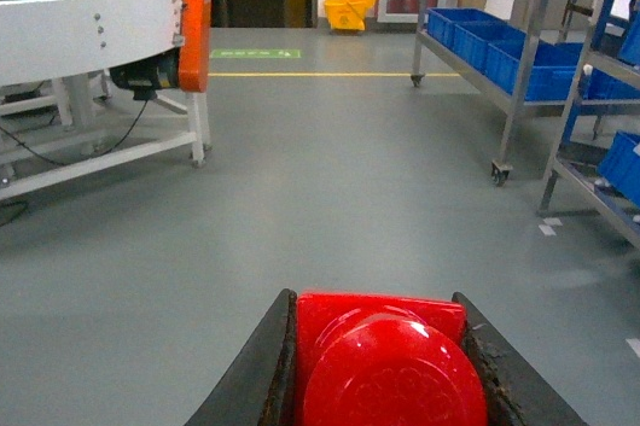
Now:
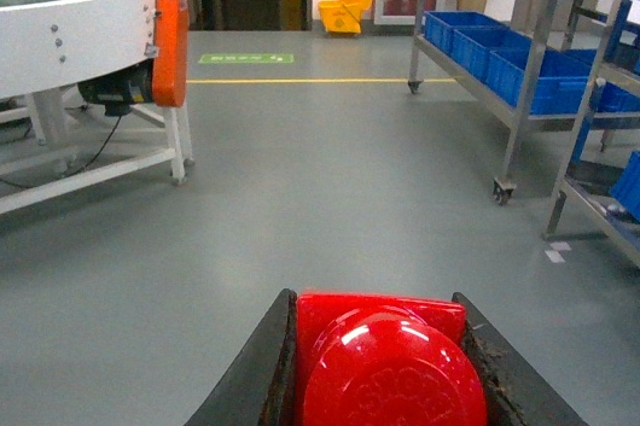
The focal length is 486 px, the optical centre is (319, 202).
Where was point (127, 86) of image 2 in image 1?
[155, 72]
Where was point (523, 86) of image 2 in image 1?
[518, 74]
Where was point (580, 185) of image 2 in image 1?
[570, 164]
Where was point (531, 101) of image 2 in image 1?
[526, 89]
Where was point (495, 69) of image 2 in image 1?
[493, 60]
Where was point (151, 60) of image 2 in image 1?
[178, 49]
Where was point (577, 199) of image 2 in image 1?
[569, 178]
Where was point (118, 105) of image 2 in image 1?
[147, 90]
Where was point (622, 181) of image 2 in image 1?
[607, 159]
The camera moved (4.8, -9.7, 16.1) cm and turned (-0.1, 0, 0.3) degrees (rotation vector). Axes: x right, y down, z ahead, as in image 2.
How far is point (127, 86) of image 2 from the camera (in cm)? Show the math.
In image 1: (155, 72)
Lens distortion: small
Without the rotation = (155, 72) rotated by (0.1, 0, -0.3) degrees = (154, 72)
Parallax in x = 154 - 127 = 27 px
Pixels from centre = 154 - 319 = -165 px
Depth = (focal length * move right - pixels from centre * move ahead) / parallax = (486 * 4.8 - (-165) * 16.1) / 27 = (2332.8 - (-2656.5)) / 27 = 4989.3 / 27 = 184.8 cm
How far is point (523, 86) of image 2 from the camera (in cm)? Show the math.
In image 1: (518, 74)
Lens distortion: small
Without the rotation = (518, 74) rotated by (0.1, 0, -0.3) degrees = (517, 72)
Parallax in y = 72 - 86 = -14 px
Pixels from centre = 72 - 202 = -130 px
Depth = (focal length * move down - pixels from centre * move ahead) / parallax = (486 * (-9.7) - (-130) * 16.1) / (-14) = (-4714.2 - (-2093)) / (-14) = -2621.2 / (-14) = 187.2 cm
